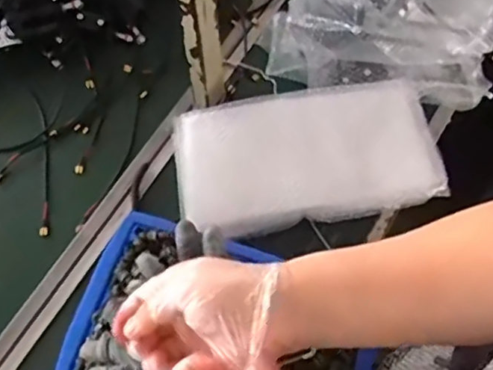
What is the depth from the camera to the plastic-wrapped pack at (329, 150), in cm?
71.7
